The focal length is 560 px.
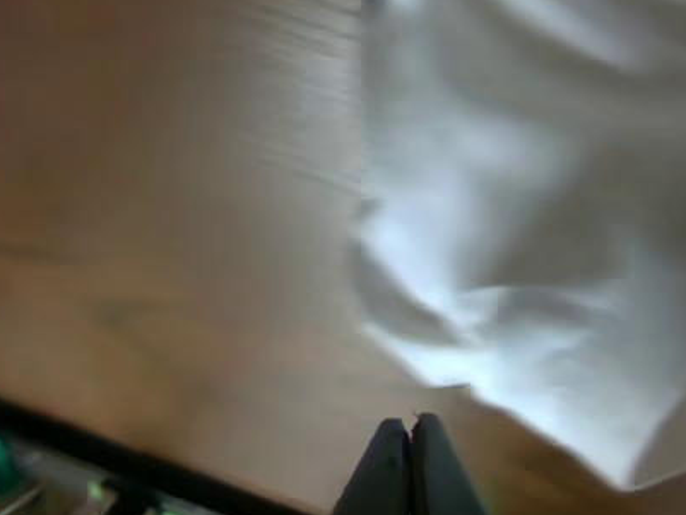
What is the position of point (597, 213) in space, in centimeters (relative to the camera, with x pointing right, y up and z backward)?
(7.1, 1.2, -14.7)

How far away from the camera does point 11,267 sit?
30.7 cm

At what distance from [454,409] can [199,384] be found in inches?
5.79

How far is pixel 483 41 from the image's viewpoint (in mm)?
140

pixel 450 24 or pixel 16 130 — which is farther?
pixel 16 130

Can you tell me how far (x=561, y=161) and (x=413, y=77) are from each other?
0.05 meters

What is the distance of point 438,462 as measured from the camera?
2.97 inches

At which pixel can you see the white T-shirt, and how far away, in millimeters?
(604, 207), 146 millimeters

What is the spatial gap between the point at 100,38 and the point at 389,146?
10.5cm

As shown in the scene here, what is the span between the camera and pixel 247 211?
223 millimetres

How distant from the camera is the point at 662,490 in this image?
0.25 metres

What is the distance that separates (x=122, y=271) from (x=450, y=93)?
0.628ft

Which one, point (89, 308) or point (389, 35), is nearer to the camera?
point (389, 35)

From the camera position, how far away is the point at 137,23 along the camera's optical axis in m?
0.18

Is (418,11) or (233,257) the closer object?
(418,11)

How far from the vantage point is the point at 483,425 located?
0.861 feet

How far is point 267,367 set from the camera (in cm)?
29.0

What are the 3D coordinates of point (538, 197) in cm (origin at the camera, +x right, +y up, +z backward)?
(5.6, 1.7, -15.3)
